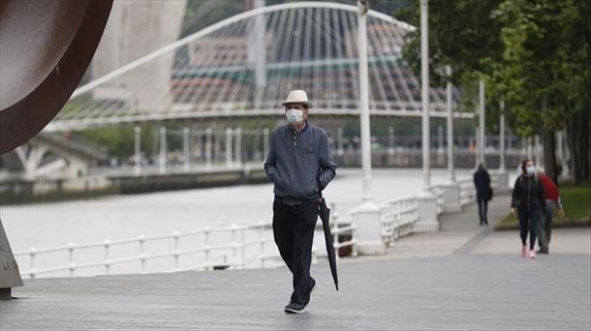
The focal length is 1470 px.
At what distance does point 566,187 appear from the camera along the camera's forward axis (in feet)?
207

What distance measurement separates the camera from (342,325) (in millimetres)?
12195

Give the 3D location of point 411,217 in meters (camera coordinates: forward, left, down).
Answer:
(40.34, -3.19, 1.43)

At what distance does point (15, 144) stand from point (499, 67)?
30399 mm

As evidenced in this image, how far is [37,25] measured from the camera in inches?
498

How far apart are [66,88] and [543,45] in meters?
28.6

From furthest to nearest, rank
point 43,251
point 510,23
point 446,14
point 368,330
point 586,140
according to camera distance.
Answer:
1. point 586,140
2. point 446,14
3. point 510,23
4. point 43,251
5. point 368,330

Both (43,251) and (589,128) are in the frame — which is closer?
(43,251)

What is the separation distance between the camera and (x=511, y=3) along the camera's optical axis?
38375 mm

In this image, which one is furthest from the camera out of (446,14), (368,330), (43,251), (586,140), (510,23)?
(586,140)

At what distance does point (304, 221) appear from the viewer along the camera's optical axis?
1319 cm

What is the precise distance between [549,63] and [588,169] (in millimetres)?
34291

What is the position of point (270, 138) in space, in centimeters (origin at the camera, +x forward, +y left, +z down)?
(1295, 22, -24)

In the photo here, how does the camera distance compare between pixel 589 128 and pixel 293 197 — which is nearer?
pixel 293 197

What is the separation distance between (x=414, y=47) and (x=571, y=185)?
1912 cm

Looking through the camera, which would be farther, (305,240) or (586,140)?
(586,140)

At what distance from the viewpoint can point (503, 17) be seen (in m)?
38.4

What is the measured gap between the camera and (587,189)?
5697 centimetres

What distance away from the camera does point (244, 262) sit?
29031mm

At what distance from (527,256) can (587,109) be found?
23.0 meters

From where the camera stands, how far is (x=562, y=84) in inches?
1549

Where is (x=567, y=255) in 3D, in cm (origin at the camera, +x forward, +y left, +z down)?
(2561, -475, 157)

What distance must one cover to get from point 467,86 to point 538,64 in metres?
26.1
